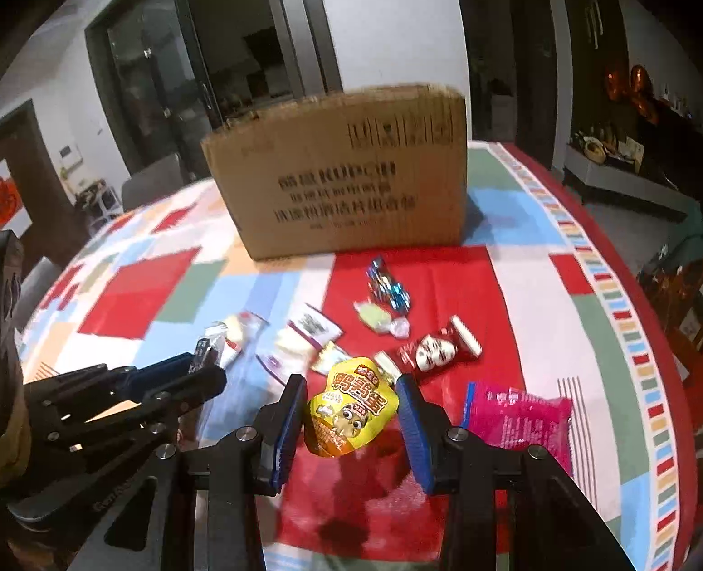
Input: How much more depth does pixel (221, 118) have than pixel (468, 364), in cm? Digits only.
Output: 111.6
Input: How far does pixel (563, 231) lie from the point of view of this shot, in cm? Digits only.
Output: 26.4
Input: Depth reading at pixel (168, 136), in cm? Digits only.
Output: 135.8
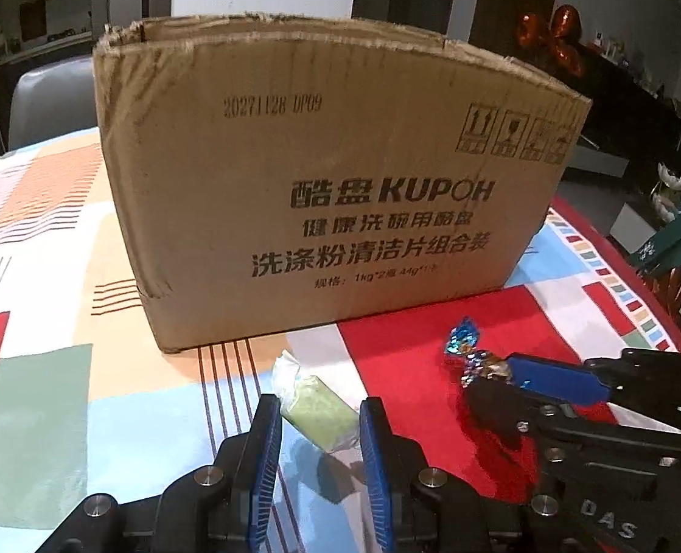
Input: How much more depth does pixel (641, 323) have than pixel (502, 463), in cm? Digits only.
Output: 10.4
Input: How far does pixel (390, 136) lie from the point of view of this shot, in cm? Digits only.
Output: 13.7
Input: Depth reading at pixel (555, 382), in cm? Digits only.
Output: 15.0
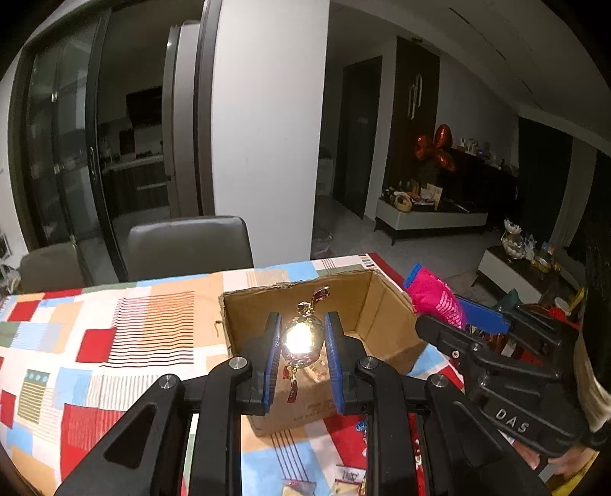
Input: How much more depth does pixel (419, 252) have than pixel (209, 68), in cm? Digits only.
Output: 146.6
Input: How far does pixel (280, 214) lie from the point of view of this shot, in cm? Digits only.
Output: 138.7
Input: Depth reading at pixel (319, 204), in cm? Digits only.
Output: 325.0
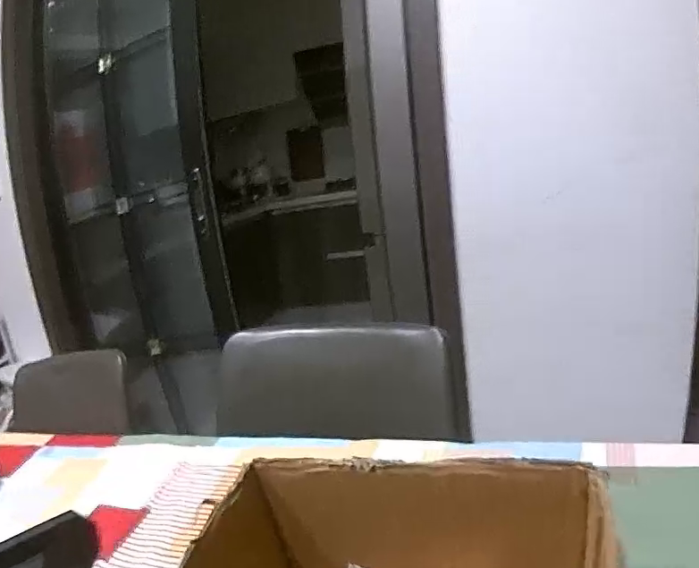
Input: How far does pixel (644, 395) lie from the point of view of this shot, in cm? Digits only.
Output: 126.6
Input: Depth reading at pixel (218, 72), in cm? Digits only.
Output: 371.3
